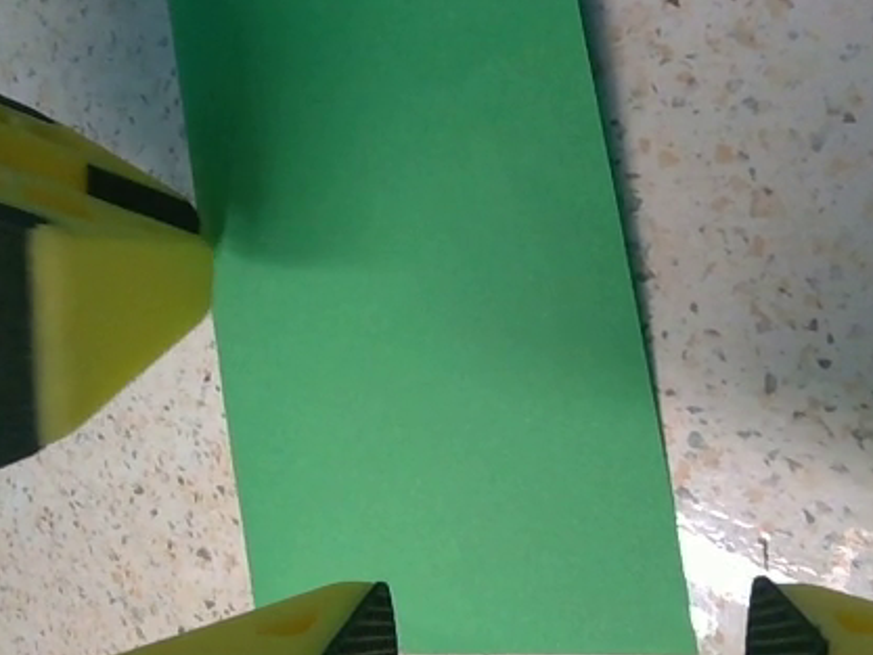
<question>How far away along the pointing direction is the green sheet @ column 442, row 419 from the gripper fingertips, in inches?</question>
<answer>2.6 inches.</answer>
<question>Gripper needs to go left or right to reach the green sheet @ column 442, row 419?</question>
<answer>Left.</answer>
